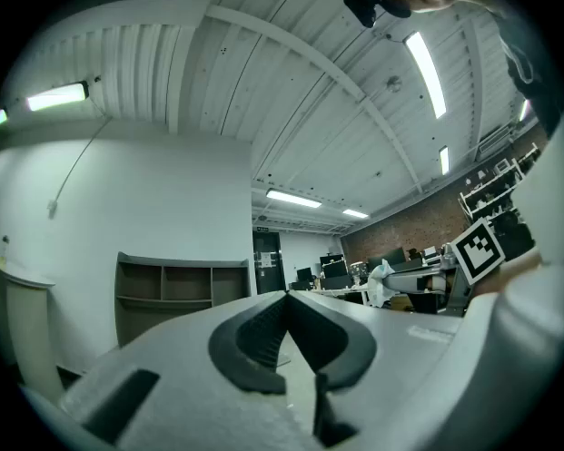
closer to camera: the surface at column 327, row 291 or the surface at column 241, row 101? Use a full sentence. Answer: Between the surface at column 241, row 101 and the surface at column 327, row 291, the nearer to the camera turns out to be the surface at column 241, row 101.
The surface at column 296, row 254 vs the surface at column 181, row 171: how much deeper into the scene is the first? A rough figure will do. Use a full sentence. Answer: From the camera, the surface at column 296, row 254 is more distant than the surface at column 181, row 171 by 11 feet.
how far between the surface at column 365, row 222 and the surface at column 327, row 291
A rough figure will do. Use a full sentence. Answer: The estimated distance from the surface at column 327, row 291 to the surface at column 365, row 222 is 11 feet.
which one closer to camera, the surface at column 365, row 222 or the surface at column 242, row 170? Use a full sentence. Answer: Depth-wise, of the surface at column 365, row 222 and the surface at column 242, row 170, the nearer is the surface at column 242, row 170.
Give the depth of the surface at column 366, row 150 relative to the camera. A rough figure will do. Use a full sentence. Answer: The range from the camera to the surface at column 366, row 150 is 6 feet.
